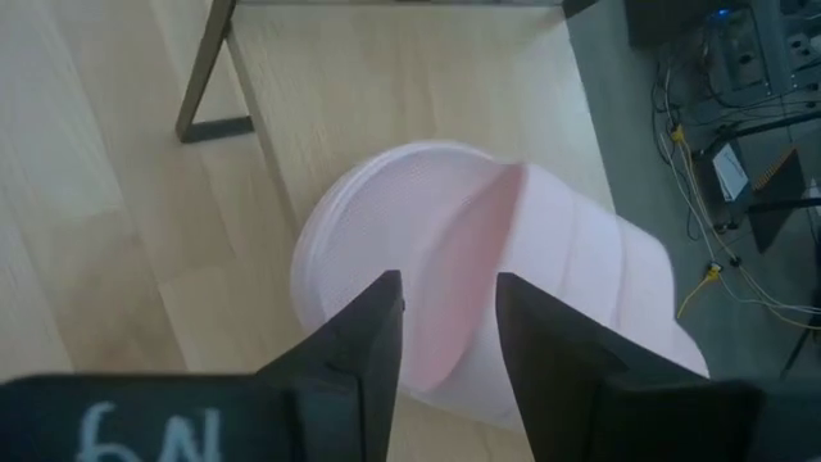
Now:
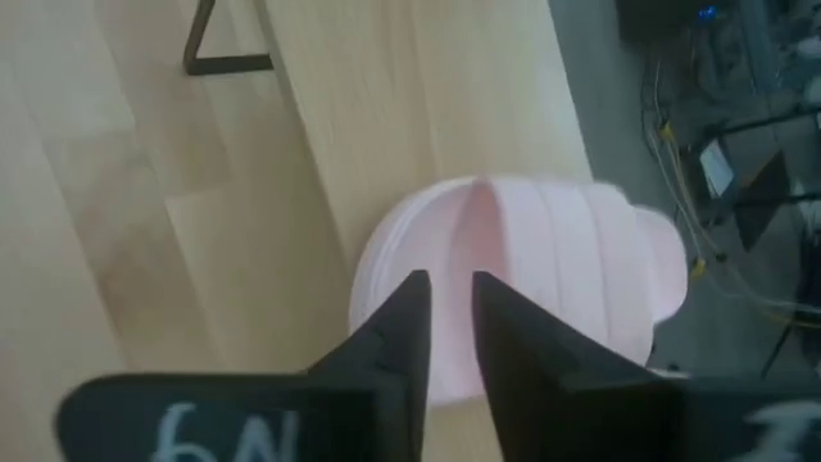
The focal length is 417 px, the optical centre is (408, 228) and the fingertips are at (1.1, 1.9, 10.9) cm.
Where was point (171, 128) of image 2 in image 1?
[164, 203]
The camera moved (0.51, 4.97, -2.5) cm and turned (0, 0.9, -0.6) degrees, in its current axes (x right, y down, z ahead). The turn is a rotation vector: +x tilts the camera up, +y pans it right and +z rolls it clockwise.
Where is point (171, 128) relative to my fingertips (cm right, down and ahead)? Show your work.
In image 1: (164, 203)
Lens distortion: small
Without the rotation = (164, 203) rotated by (0, -0.9, 0.6) degrees = (155, 200)
Shift in y = 200 − 128 = 72 px
Pixels from centre = 200 − 228 = -28 px
Depth = (focal length × move down − pixels from centre × move ahead) ÷ shift = (417 × 4.97 − (-28) × (-2.5)) ÷ 72 = (2072.49 − 70) ÷ 72 = 2002.49 ÷ 72 = 27.8 cm
Right of the camera ≈ -16.0 cm
Down from the camera ≈ -6.7 cm
Offset = (right, down, depth) − fingertips = (-16.0, -6.7, 27.8) − (1.1, 1.9, 10.9) = (-17.1, -8.6, 16.9) cm
Would the fingertips close on that exact spot? no
